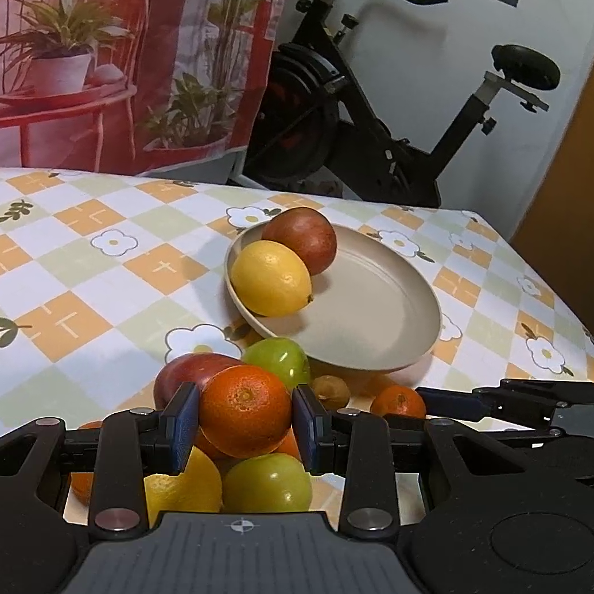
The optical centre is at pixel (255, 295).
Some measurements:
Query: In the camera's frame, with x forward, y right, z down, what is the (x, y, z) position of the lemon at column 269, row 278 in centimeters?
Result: (31.4, 1.9, -1.0)
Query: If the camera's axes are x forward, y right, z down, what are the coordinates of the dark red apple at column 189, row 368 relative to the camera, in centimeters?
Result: (21.9, -2.8, 4.0)
